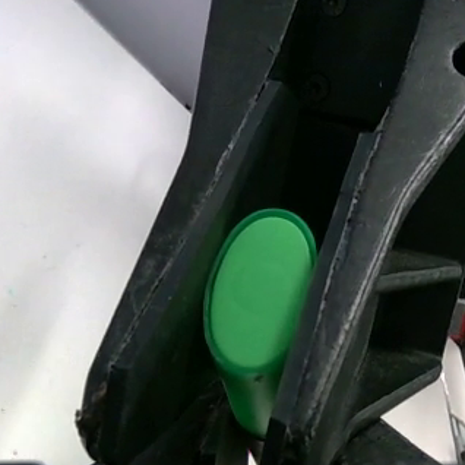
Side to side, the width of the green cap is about 1.5 centimeters.
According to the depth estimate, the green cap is 8.9 centimeters from the camera.
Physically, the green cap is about 3.0 centimeters in length.
